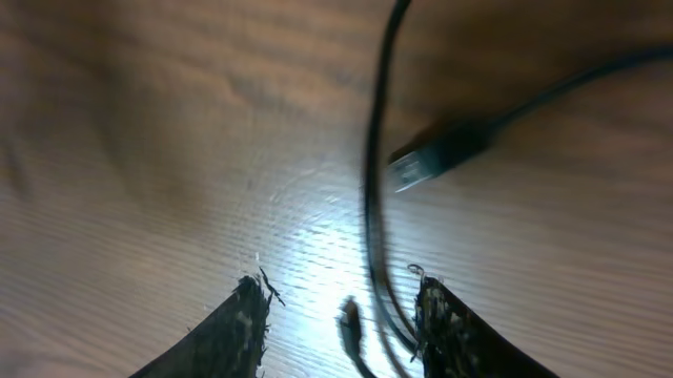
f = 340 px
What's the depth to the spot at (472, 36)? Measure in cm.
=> 13cm
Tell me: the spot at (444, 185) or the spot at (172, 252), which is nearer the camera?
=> the spot at (444, 185)
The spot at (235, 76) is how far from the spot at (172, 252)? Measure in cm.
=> 10cm
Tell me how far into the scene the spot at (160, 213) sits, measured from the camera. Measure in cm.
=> 18cm
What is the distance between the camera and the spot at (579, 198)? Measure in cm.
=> 13cm
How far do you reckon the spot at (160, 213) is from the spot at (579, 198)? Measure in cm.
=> 19cm
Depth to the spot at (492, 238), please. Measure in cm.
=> 14cm
